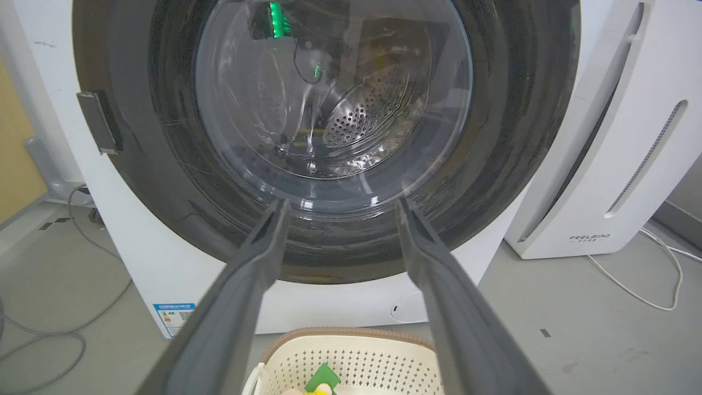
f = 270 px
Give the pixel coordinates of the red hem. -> red hem not visible
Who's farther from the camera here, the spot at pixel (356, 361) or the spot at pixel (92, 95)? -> the spot at pixel (356, 361)
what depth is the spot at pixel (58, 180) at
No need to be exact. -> ~79 cm
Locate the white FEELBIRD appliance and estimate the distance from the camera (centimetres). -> (619, 164), 59 cm
